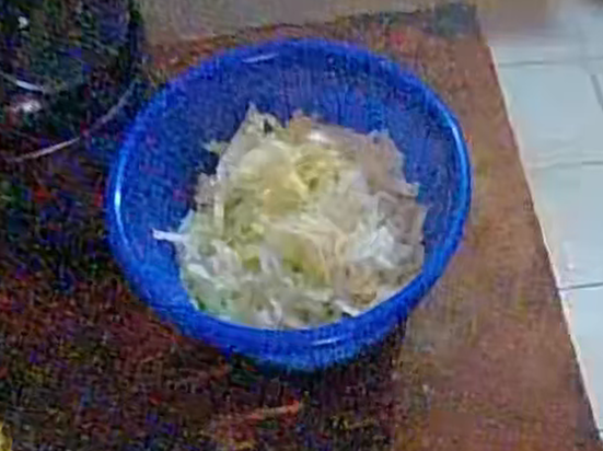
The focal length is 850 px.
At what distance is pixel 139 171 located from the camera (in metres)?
0.75

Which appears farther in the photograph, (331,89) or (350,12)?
(350,12)

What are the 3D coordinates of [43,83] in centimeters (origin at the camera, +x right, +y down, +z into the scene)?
(-20.5, -11.1, 71.9)

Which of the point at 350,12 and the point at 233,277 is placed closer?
the point at 233,277

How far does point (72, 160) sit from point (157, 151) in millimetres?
70

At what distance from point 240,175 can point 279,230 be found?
63 mm

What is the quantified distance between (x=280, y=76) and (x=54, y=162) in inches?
8.01

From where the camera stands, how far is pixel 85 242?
750mm

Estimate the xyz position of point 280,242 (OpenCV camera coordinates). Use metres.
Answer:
(-0.017, 0.014, 0.698)

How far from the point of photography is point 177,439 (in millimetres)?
702

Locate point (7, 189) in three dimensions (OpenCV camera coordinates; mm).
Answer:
(-244, -27, 740)

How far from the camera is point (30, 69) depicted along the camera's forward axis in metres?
0.72

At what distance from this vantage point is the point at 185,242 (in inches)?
28.16

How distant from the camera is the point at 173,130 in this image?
74.0 cm

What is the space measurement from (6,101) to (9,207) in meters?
0.09

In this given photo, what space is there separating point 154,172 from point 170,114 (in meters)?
0.05

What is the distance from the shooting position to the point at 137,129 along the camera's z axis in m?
0.74

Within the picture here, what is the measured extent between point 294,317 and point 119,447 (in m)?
0.18

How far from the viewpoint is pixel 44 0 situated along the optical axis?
0.70 metres

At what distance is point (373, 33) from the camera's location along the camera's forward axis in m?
0.89

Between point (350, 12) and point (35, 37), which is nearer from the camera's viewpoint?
point (35, 37)
